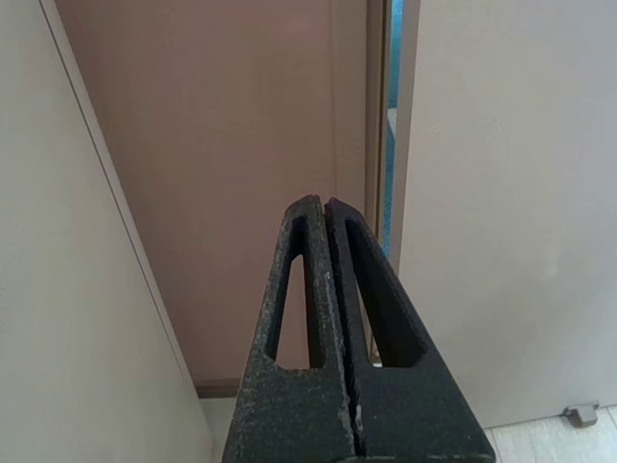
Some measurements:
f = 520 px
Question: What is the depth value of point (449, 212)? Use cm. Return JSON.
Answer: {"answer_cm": 55.7}

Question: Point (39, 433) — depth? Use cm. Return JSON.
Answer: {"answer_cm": 36.2}

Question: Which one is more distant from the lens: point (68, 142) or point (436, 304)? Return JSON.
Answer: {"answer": "point (436, 304)"}

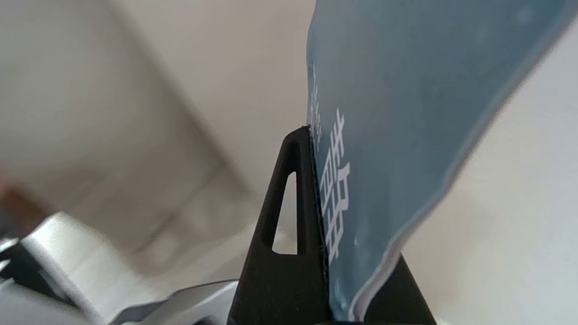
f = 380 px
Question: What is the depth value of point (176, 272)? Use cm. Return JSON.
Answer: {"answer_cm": 103.2}

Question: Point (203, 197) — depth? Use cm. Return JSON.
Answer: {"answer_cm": 111.3}

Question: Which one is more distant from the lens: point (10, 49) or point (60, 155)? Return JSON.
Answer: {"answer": "point (60, 155)"}

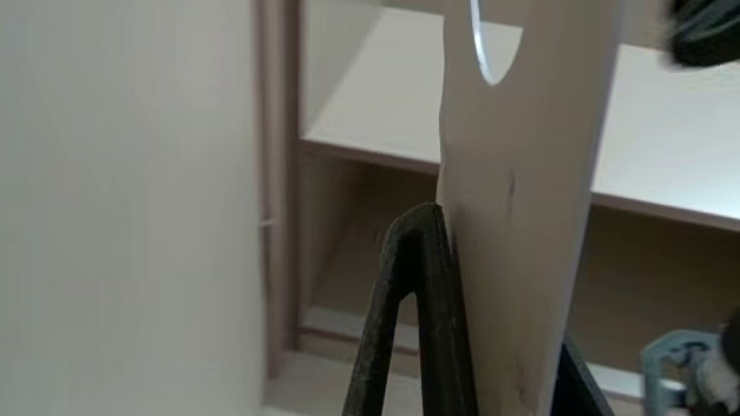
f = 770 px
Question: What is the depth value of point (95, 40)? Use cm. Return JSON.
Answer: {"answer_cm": 53.5}

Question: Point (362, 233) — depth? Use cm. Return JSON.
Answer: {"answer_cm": 144.0}

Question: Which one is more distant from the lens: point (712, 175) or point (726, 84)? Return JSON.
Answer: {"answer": "point (726, 84)"}

